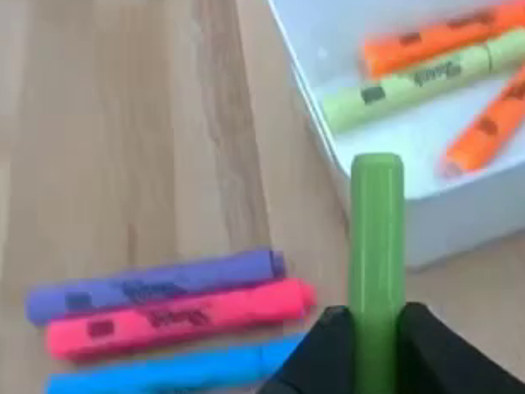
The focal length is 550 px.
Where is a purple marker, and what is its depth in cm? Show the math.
Pixel: (77, 297)
Edges: (28, 307), (283, 260)
Size in pixels = √((283 - 28)² + (307 - 260)²) = 259 px
Actual size ≈ 12.0 cm
Distance = focal length · actual size / size in pixels = 550 · 12.0 / 259 = 25.5 cm
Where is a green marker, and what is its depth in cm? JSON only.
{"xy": [353, 104], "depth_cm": 27.9}
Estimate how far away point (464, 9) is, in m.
0.29
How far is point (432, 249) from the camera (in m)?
0.24
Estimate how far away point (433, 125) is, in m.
0.28
